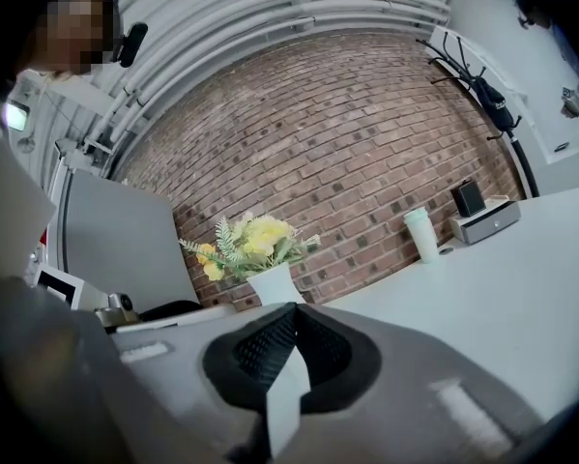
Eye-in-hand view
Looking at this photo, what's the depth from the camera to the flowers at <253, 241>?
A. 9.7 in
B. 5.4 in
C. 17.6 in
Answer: A.
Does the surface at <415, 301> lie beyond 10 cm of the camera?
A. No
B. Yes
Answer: B.
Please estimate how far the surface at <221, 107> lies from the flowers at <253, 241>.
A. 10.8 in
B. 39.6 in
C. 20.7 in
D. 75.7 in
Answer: B.
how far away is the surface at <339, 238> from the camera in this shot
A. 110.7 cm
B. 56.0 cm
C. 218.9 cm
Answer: B.
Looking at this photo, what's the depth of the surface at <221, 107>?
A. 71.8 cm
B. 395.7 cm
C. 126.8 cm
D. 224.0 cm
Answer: A.
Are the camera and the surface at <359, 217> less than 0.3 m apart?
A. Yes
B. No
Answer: B.
